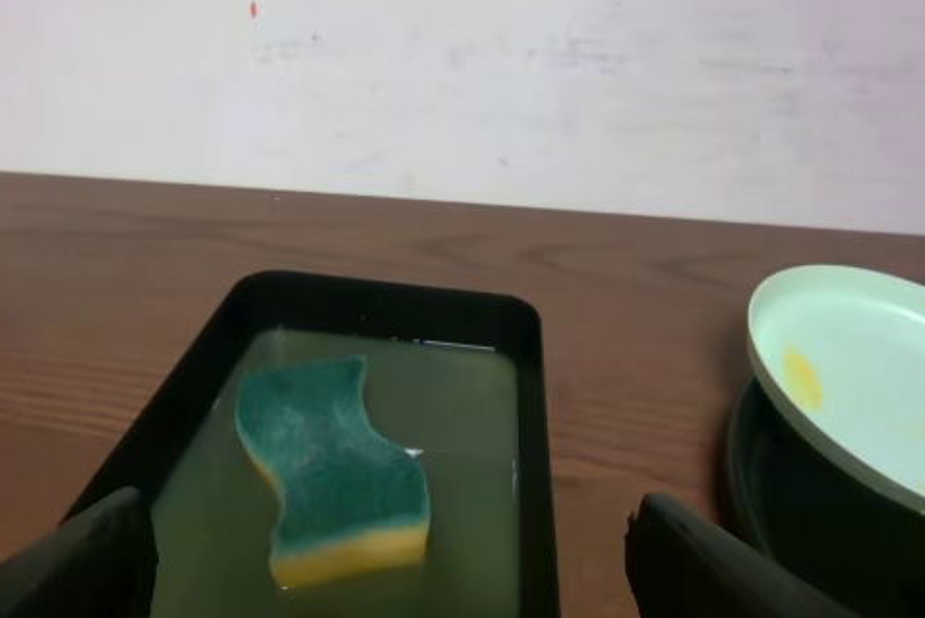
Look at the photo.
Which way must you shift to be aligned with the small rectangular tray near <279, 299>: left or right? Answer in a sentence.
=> Relative to the end effector, the small rectangular tray near <279, 299> falls on the left.
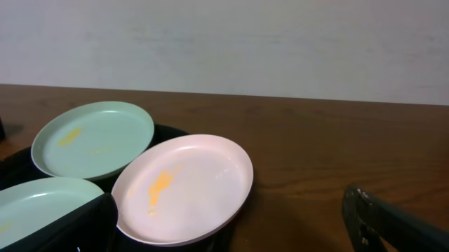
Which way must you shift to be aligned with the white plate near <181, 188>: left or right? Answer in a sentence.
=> Relative to the end effector, the white plate near <181, 188> falls on the left.
